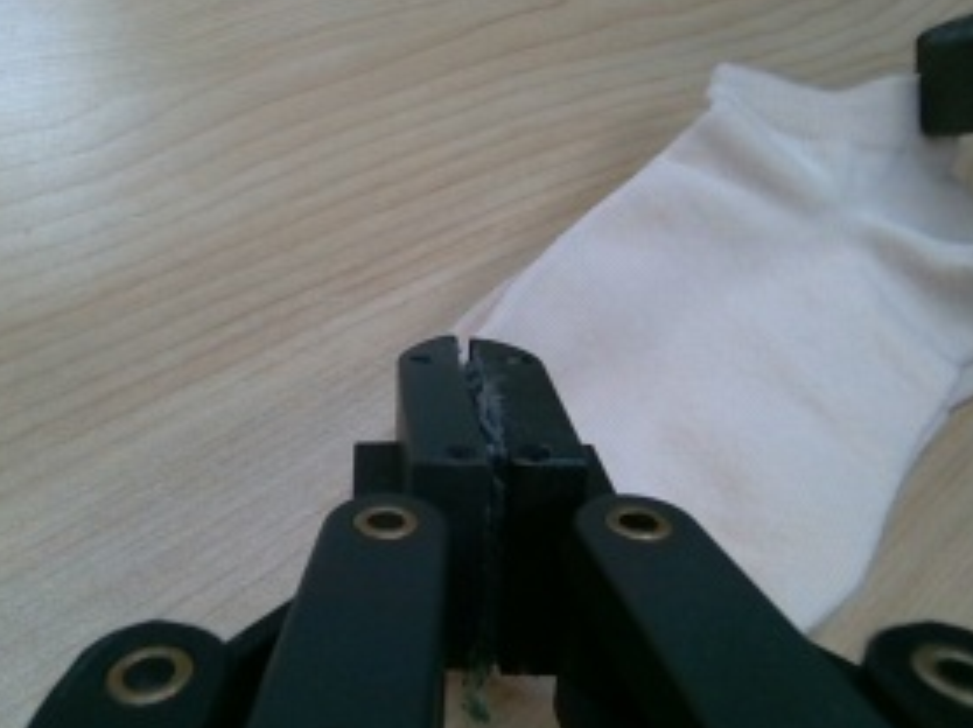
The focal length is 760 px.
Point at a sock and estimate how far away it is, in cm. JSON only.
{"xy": [768, 313], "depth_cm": 17.2}
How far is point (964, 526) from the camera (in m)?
0.158
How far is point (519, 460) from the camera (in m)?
0.083
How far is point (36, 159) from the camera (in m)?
0.158
